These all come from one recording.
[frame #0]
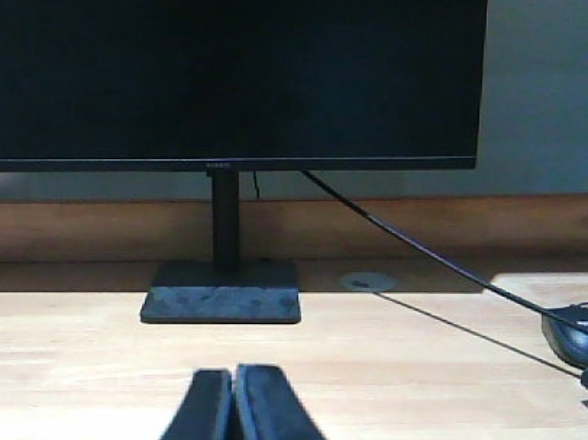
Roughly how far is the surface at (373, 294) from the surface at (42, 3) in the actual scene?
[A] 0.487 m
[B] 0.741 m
A

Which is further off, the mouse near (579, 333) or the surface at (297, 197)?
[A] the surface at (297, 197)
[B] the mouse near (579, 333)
A

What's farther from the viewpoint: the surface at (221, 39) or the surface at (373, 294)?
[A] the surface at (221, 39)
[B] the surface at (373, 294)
B

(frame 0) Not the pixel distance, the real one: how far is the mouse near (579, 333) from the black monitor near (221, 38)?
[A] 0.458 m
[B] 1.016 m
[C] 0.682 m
A

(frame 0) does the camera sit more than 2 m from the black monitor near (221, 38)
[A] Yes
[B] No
B

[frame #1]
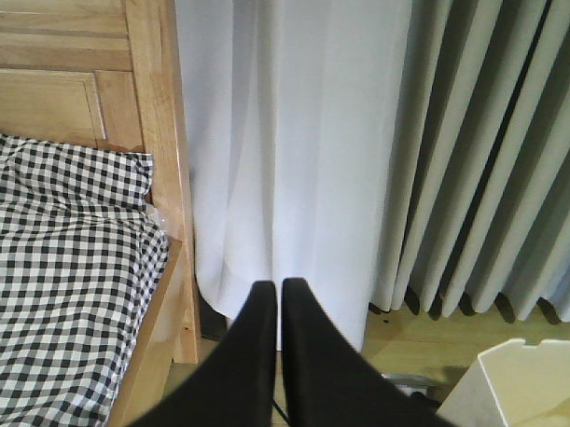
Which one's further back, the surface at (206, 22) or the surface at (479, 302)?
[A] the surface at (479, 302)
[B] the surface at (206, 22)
A

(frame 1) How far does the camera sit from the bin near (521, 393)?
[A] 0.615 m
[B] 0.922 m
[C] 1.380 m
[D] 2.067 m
B

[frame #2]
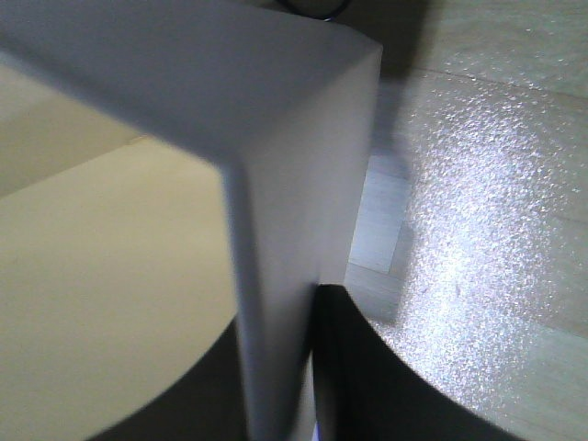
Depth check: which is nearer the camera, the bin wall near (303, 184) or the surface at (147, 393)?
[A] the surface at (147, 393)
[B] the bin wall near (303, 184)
B

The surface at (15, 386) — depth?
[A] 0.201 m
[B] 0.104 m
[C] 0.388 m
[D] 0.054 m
A

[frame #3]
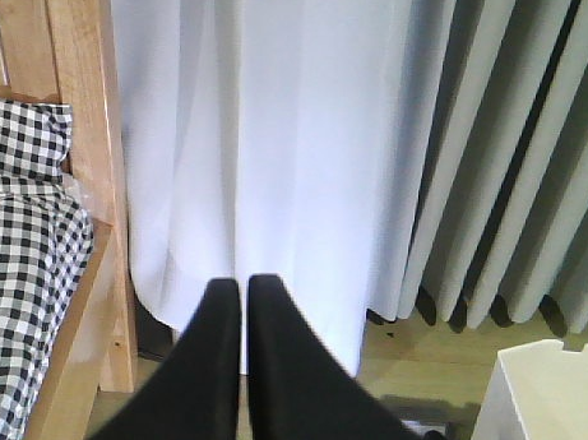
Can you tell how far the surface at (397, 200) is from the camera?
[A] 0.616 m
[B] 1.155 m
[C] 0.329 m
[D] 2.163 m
B

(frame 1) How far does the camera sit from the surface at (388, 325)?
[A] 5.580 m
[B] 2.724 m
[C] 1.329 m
C

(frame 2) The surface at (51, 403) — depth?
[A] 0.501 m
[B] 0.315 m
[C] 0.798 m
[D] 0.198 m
D

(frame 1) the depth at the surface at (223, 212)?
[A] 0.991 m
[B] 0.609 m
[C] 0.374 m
A

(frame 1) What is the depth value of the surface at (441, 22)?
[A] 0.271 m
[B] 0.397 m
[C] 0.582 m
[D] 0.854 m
D

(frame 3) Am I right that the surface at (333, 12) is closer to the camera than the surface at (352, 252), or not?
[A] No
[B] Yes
B

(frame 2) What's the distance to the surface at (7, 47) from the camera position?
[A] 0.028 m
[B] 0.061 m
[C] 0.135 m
B

